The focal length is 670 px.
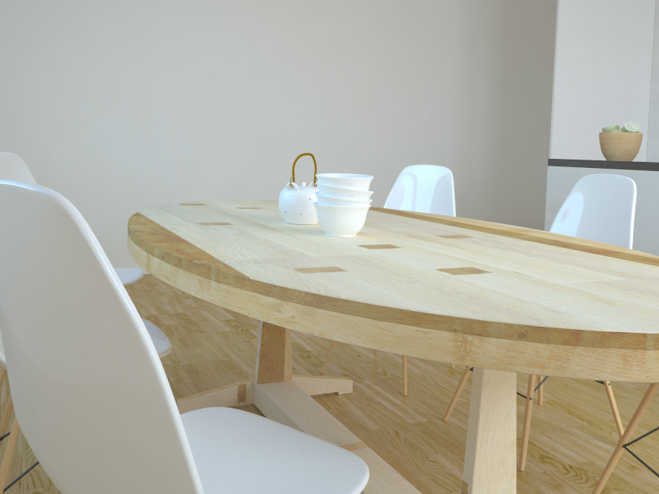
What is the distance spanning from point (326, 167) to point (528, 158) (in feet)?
6.97

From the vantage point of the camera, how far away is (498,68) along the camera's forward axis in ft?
19.9

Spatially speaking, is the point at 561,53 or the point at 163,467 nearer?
the point at 163,467

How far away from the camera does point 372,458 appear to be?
193 centimetres

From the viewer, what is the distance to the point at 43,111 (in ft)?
14.9

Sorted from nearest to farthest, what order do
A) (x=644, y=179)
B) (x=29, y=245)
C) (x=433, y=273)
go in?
(x=29, y=245) < (x=433, y=273) < (x=644, y=179)

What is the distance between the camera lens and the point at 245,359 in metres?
3.08

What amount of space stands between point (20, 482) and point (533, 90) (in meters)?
5.58

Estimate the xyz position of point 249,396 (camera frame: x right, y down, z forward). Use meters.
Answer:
(-0.29, 0.54, 2.52)

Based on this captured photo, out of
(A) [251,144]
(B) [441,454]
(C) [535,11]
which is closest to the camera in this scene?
(B) [441,454]

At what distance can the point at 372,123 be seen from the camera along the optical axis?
220 inches

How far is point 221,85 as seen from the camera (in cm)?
502

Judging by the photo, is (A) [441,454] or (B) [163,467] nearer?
(B) [163,467]

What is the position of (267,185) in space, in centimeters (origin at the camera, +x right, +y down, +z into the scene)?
(-49, -49, 529)

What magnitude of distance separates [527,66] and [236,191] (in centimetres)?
305

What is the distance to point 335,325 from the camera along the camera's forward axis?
40.5 inches

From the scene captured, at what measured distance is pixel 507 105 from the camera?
20.2 feet

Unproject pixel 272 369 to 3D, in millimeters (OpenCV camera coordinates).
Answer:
(-207, 444, 2504)

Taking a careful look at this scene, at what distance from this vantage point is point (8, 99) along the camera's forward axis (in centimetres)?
444

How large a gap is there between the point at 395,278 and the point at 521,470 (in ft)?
3.91

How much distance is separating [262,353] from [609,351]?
5.66 ft

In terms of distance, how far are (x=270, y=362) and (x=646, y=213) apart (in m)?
1.83

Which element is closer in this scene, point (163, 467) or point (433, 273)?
point (163, 467)
